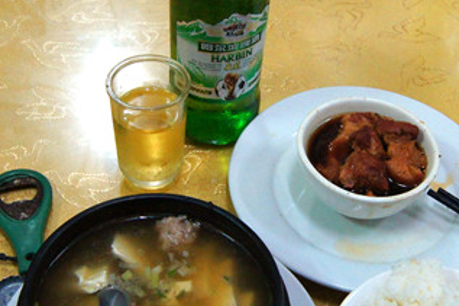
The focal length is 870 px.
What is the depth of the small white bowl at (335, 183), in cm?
65.4
